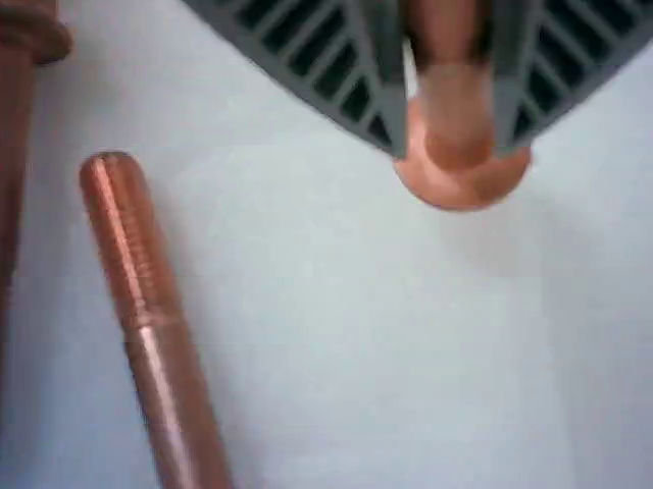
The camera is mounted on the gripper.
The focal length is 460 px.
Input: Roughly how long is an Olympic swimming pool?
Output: 50 metres
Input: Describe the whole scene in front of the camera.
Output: A grey ribbed gripper reaches in from the top, with a flanged copper-coloured piece between its jaws. A copper-coloured rod with a rounded end lies at the lower left, and another copper-coloured part is cut off by the left edge. Everything is set against a plain, pale surface.
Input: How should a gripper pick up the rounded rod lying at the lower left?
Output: Close the jaws across its narrow width, lined up with its tilt, so that it doesn't roll away.
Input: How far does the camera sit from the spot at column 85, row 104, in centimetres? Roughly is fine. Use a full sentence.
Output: The camera is separated from the spot at column 85, row 104 by 18 cm.
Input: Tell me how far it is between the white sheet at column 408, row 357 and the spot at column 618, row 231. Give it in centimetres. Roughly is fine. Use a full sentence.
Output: The estimated distance from the spot at column 618, row 231 to the white sheet at column 408, row 357 is 10 cm.
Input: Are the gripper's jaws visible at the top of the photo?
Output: Yes, two ribbed grey jaws reach in from the top edge.
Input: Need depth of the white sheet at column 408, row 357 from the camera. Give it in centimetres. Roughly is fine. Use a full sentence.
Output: The range from the camera to the white sheet at column 408, row 357 is 19 cm.
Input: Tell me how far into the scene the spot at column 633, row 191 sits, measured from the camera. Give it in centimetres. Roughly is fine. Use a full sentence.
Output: The range from the camera to the spot at column 633, row 191 is 18 cm.
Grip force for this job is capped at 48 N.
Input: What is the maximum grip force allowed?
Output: 48 N
